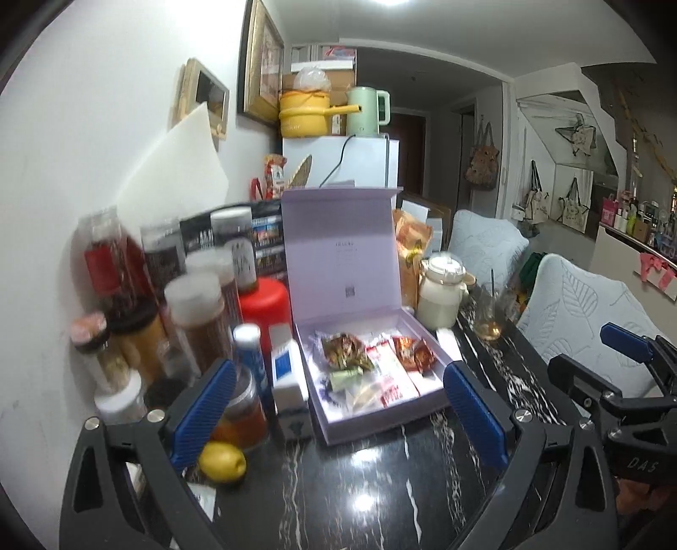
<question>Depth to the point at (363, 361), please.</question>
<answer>Roughly 416 millimeters from the viewpoint.</answer>
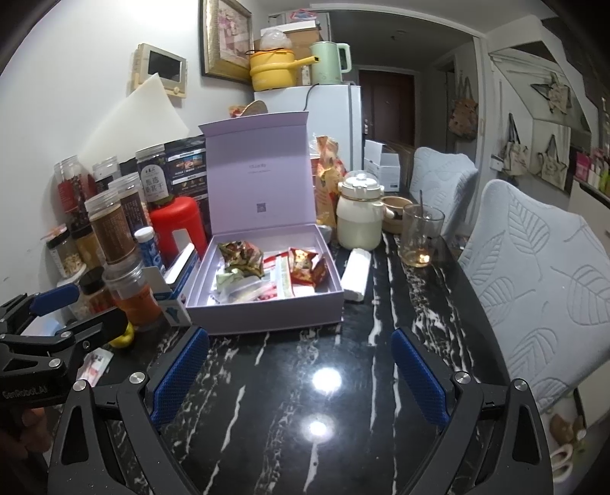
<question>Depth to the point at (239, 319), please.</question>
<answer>Roughly 310 millimeters from the viewpoint.</answer>
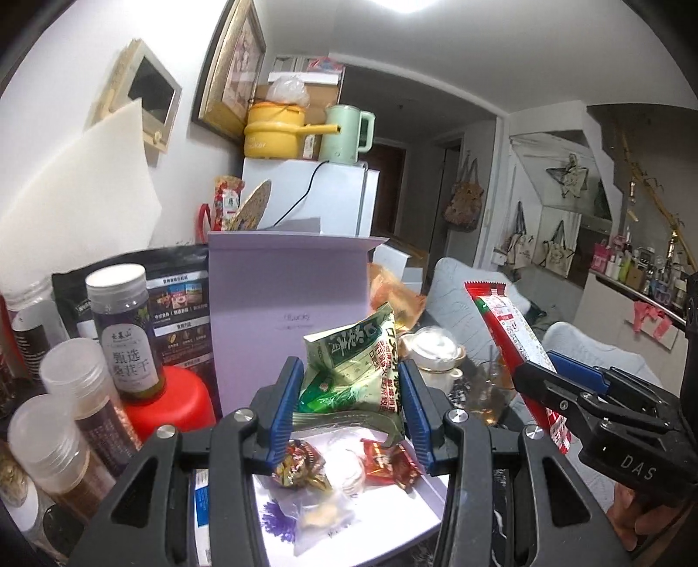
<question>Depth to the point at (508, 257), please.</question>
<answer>Roughly 1800 millimeters from the viewpoint.</answer>
